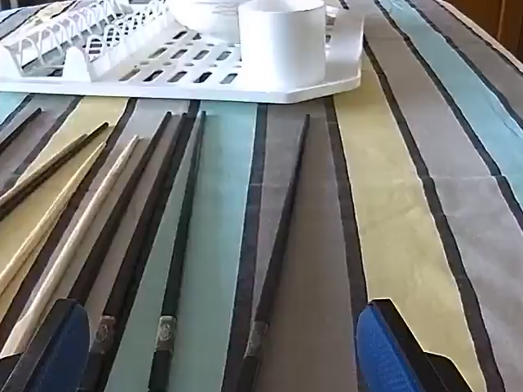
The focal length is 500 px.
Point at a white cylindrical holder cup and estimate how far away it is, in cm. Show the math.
Pixel: (284, 30)
Opposite edges: (240, 43), (324, 43)
Span in pixels = 324 - 240 = 84 px
Real span ≈ 6.4 cm
Distance from the camera = focal length × real span / span in pixels = 500 × 6.4 / 84 = 38.1 cm
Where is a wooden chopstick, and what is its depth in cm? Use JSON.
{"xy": [252, 361], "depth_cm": 18.2}
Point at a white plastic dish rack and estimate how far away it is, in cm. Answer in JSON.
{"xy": [121, 48], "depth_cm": 46.6}
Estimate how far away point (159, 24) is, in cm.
55.0
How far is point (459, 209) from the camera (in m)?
0.26
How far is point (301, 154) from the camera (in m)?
0.32
